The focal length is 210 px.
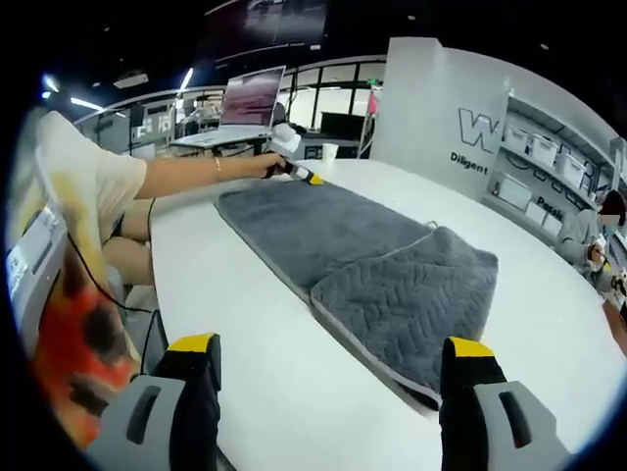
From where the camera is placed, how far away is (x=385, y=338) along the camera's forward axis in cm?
18.2

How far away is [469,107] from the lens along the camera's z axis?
166.0 centimetres

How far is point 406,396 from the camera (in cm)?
13.6

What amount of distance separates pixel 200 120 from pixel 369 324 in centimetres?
479.2

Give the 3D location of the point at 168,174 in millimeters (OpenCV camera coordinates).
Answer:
(-311, -140, 308)

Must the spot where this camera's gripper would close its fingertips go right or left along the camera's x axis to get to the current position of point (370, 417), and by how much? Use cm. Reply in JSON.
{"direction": "right", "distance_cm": 2.6}

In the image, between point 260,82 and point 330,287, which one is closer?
point 330,287

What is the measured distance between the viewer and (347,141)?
2.553 metres

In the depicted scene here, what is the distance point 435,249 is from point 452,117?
263.8cm

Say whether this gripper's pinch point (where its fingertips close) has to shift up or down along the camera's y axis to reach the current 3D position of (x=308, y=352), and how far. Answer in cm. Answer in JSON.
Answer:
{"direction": "down", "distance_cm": 4.2}

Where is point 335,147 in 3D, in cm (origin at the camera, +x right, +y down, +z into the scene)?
(4.9, -43.5, 85.9)

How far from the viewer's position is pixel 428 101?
1974mm

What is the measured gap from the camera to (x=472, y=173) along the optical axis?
1.987 metres

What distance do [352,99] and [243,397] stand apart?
4.377 meters

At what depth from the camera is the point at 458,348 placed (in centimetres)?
8.2

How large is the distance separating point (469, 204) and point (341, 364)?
0.896 m

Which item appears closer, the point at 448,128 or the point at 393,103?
the point at 448,128

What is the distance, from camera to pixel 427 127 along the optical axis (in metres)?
2.152

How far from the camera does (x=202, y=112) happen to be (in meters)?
3.088

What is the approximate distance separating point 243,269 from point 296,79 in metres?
5.661

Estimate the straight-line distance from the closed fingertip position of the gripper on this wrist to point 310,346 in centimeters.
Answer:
6.7

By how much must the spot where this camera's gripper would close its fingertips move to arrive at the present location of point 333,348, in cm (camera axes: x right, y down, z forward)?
(-0.3, 4.2, 5.0)

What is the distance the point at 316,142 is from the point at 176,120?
4847 millimetres

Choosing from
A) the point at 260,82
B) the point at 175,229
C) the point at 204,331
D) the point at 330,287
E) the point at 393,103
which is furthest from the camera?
the point at 393,103

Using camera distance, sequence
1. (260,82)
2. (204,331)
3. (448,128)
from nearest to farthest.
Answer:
1. (204,331)
2. (260,82)
3. (448,128)

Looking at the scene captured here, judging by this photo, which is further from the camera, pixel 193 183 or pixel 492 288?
pixel 193 183

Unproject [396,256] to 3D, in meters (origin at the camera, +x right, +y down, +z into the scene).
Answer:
(0.110, 0.018, 0.306)
